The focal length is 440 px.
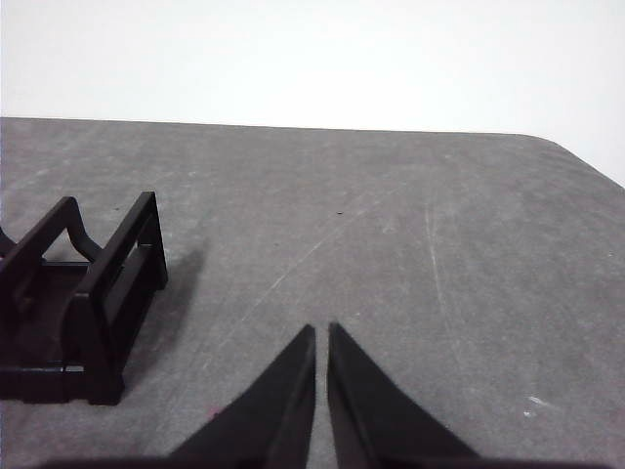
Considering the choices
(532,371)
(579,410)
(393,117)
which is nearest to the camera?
(579,410)

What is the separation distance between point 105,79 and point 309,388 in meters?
0.691

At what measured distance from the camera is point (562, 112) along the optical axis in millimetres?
721

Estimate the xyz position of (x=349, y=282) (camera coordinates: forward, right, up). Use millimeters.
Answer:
(363, 24, -41)

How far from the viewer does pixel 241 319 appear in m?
0.318

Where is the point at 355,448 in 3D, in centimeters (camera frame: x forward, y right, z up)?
(8.0, 0.6, -3.9)

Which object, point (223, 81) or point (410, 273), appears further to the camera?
point (223, 81)

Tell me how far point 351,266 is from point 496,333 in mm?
127

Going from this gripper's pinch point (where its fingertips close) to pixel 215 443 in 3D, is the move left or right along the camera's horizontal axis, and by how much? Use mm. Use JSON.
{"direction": "left", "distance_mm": 17}

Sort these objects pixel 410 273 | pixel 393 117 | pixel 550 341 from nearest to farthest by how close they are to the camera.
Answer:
pixel 550 341 < pixel 410 273 < pixel 393 117

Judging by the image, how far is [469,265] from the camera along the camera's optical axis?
1.295 feet

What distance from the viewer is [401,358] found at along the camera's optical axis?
295 millimetres

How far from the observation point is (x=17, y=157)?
1.766ft

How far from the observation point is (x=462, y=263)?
0.397 m

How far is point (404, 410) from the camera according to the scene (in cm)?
7.8

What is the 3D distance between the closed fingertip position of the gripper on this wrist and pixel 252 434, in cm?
5.3

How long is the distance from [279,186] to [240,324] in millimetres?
236

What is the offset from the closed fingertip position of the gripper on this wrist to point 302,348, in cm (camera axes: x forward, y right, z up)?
(-1.9, -0.5, 0.2)

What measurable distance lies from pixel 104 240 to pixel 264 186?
184 millimetres

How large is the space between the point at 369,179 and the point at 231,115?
0.899ft

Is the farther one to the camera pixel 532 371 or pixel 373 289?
pixel 373 289

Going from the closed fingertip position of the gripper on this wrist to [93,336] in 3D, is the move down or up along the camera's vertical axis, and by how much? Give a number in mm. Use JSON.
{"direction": "down", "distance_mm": 23}

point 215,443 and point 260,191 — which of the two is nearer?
point 215,443

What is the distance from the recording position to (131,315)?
275 millimetres

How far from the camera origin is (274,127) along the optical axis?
2.309 feet

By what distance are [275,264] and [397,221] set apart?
0.488 ft

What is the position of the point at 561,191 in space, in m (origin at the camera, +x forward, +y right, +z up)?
(0.548, 0.298, 0.051)
